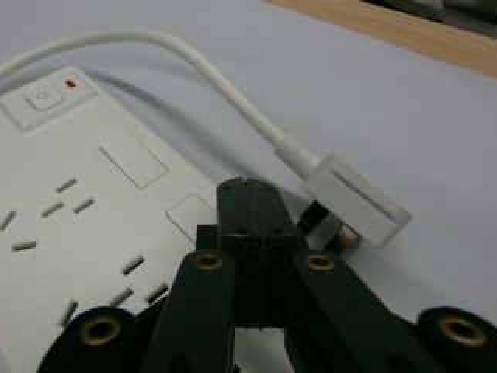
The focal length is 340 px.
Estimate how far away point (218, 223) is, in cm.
8.4
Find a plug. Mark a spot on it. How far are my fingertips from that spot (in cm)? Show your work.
Where the fingertips would meet: pixel (242, 206), depth ≈ 11.2 cm
Plug: pixel (337, 187), depth ≈ 11.6 cm
Ahead = object depth - fingertip depth = 11.6 - 11.2 = 0.4 cm
Right of the fingertips ≈ 3.3 cm
Down from the fingertips ≈ -0.6 cm
Total distance = √(ahead² + right² + down²) = √(0.4² + 3.3² + (-0.6)²) = 3.4 cm
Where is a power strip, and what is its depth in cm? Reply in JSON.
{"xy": [69, 202], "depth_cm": 12.2}
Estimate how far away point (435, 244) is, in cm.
14.1
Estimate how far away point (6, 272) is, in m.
0.108
